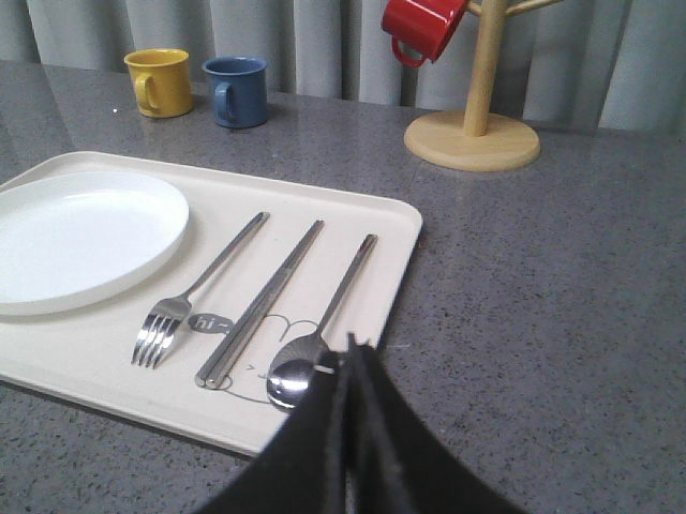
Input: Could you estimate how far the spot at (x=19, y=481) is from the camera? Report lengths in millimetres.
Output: 259 millimetres
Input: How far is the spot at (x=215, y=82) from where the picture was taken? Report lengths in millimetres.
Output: 600 millimetres
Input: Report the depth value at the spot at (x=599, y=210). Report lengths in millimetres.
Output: 478 millimetres
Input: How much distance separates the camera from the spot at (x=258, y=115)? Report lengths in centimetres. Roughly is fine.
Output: 64 centimetres
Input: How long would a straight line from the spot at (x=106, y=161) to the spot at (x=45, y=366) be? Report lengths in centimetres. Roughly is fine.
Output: 27 centimetres
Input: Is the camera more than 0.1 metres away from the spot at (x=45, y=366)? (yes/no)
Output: yes
